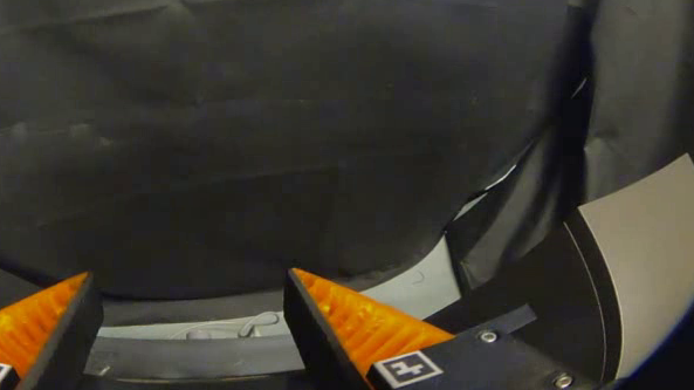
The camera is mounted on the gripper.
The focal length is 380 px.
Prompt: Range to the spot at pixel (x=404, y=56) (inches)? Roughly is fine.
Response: around 24 inches

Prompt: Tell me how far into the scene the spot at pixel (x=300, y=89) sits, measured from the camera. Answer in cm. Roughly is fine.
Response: around 58 centimeters

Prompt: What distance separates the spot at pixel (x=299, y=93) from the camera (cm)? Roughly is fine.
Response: around 58 centimeters

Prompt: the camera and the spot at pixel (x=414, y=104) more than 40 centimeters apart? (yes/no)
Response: yes

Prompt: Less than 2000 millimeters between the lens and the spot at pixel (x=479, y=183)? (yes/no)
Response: yes

